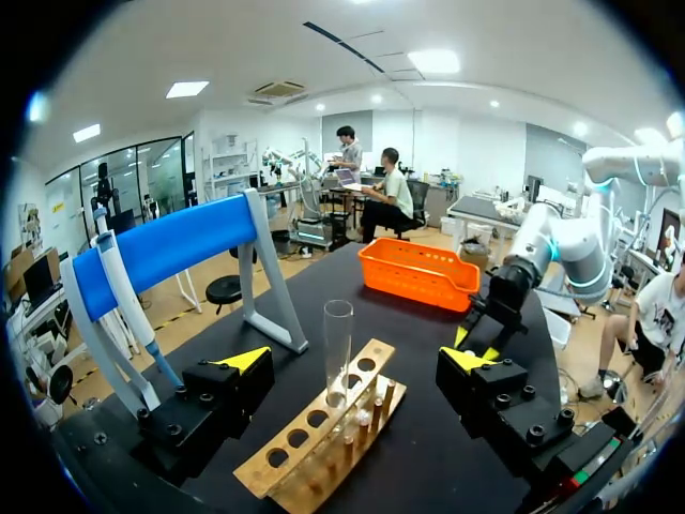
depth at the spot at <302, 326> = 43.9 cm
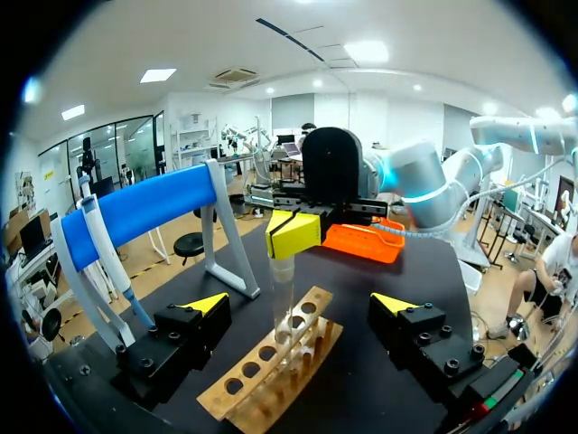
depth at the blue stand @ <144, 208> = 20.0 cm
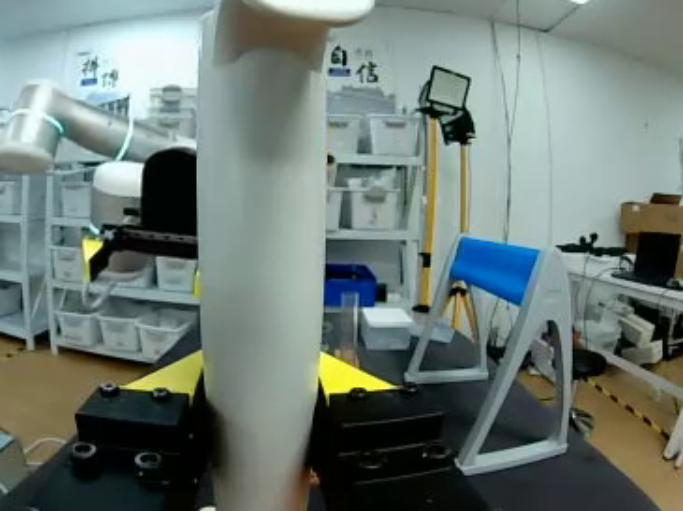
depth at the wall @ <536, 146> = 279.8 cm
